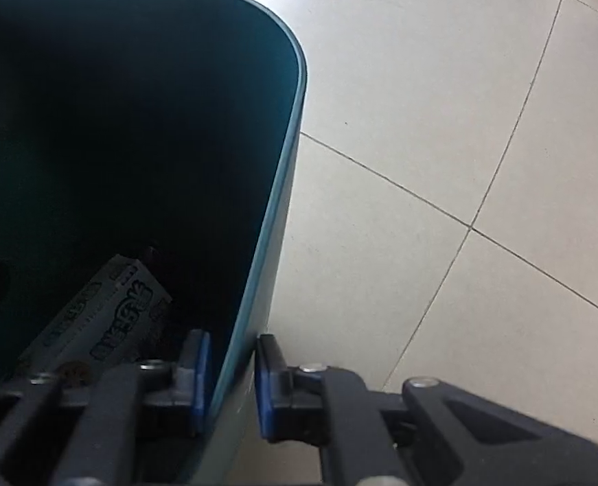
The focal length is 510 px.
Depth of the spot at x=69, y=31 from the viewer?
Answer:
7.9 in
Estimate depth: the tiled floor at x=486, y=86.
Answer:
24.2 in
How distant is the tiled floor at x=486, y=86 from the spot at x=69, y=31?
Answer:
21.6 in
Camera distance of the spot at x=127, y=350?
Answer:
14.2 in
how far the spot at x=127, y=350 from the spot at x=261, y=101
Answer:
9.3 in
